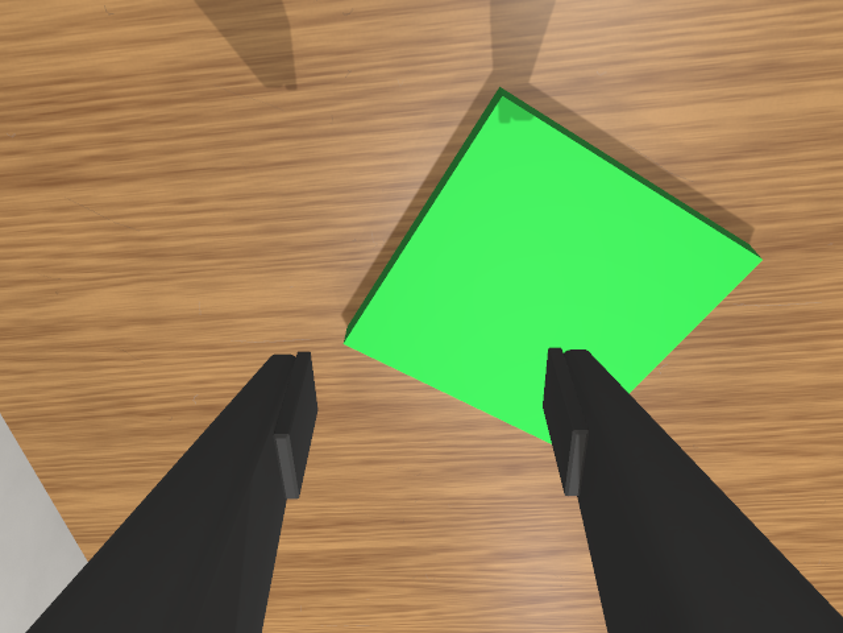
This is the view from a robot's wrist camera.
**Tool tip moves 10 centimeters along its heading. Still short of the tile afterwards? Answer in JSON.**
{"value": false}

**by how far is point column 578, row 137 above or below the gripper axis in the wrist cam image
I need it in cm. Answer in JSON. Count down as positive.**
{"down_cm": -2.6}

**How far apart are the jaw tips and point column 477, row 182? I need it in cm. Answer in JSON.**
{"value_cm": 6.4}

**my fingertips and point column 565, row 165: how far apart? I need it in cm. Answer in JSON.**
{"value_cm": 7.2}

